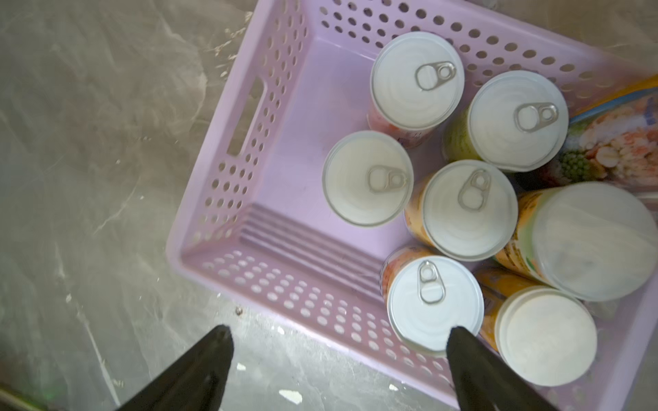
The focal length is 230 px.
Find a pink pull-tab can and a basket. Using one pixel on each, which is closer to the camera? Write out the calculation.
Pink pull-tab can: at (416, 76), depth: about 19.1 cm
Basket: at (261, 241), depth: about 26.0 cm
Comparison: 19.1 < 26.0
Answer: pink pull-tab can
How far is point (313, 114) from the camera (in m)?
0.258
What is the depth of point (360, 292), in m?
0.252
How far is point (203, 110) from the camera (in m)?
0.266
